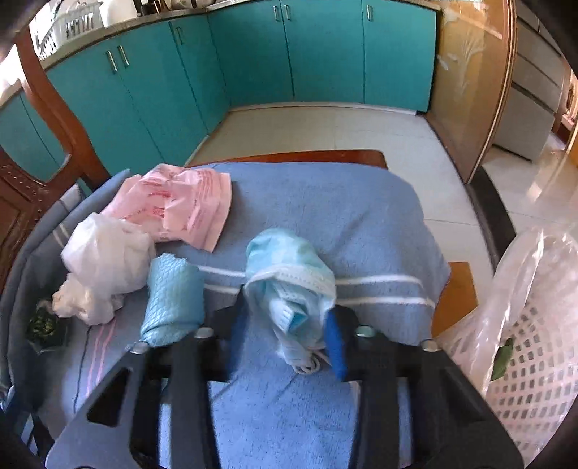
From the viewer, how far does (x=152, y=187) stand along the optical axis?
155 mm

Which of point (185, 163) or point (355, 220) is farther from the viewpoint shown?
point (185, 163)

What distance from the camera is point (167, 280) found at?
122 millimetres

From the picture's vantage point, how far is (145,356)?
5.9 centimetres

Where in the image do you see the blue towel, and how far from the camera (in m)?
[325,202], 0.168 m

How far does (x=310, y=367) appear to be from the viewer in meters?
0.106

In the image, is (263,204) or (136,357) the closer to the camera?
(136,357)

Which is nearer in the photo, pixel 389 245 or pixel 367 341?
pixel 367 341

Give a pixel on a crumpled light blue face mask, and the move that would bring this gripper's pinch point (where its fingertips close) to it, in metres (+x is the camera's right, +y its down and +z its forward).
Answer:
(289, 274), offset (0.000, -0.019, -0.031)

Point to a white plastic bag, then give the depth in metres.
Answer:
(104, 260), 0.108 metres

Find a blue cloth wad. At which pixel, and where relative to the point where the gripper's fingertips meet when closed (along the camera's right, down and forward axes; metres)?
(173, 299), offset (-0.068, 0.003, -0.013)

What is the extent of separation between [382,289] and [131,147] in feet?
2.823

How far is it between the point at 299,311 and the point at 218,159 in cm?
104.7

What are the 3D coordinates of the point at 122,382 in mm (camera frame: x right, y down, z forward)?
(-56, 51, 47)

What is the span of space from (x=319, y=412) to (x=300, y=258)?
0.088 metres

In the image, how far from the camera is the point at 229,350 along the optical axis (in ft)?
0.234

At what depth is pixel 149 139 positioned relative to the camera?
69.4cm

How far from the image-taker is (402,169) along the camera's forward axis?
2.770ft

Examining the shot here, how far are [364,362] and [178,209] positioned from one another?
15.6cm

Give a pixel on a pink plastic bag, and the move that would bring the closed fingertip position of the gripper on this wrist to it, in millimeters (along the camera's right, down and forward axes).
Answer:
(180,202), offset (-82, -61, 27)

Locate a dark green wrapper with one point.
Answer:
(43, 325)

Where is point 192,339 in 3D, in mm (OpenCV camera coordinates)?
(-35, 40, 72)

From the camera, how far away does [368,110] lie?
1.160 metres
